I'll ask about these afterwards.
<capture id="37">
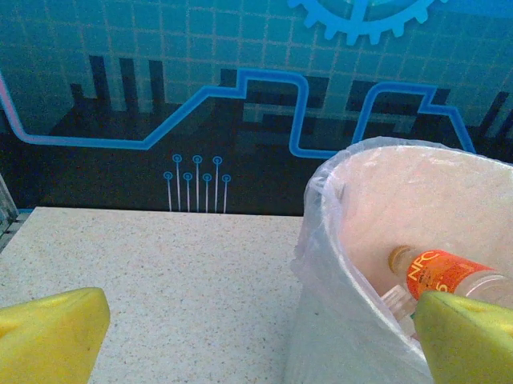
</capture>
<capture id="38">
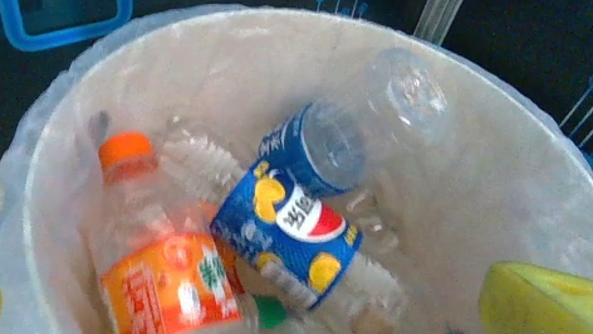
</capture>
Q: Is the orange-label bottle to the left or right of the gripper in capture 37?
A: right
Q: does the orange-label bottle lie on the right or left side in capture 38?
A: left
